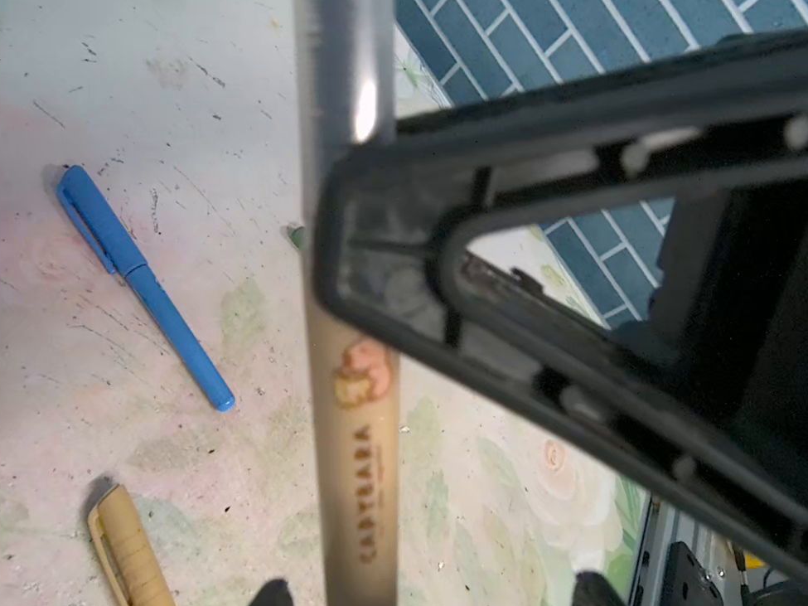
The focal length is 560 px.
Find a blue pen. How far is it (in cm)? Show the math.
Location: (89, 211)
Endpoints: (64, 174), (224, 411)
Size in the image = √((224 − 64)² + (411 − 174)²) = 286 px
Physical size ≈ 13.4 cm
Distance = focal length × physical size ÷ size in the image = 560 × 13.4 ÷ 286 = 26.2 cm
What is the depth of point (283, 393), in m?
0.310
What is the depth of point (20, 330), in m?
0.238
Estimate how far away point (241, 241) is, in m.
0.335
